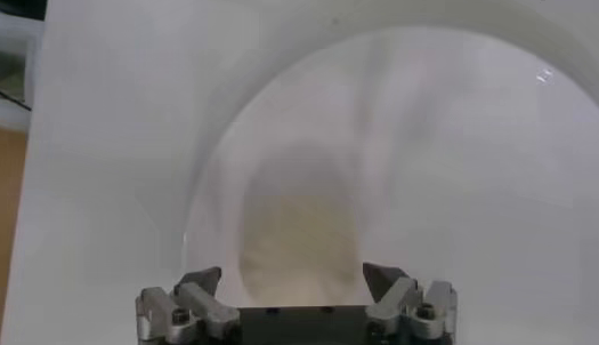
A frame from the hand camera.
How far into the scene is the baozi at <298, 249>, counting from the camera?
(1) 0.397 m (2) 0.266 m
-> (2) 0.266 m
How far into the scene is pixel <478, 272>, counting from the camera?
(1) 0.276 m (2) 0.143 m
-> (1) 0.276 m
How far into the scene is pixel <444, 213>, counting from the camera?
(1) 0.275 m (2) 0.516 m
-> (1) 0.275 m
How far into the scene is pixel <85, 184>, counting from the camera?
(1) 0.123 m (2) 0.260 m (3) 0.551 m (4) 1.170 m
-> (2) 0.260 m
